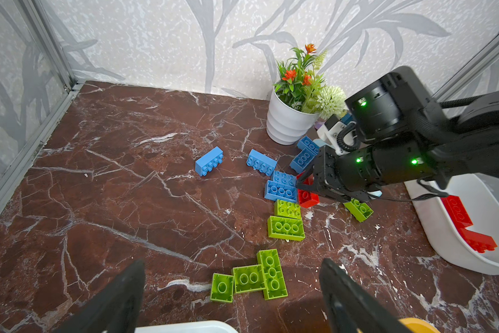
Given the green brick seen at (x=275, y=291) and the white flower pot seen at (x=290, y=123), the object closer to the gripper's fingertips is the green brick.
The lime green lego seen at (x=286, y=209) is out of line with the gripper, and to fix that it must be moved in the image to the left.
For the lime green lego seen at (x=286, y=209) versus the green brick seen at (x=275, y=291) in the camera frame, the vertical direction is up.
